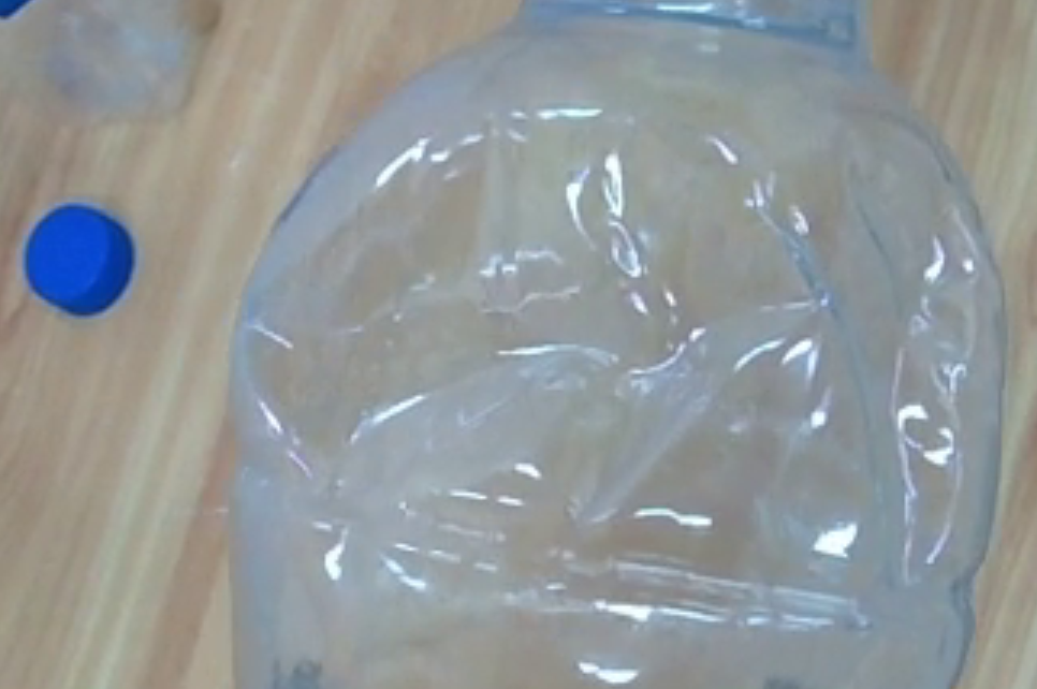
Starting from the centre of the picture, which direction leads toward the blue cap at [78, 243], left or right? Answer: Left.
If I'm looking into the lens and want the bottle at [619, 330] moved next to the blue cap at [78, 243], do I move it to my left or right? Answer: Right.
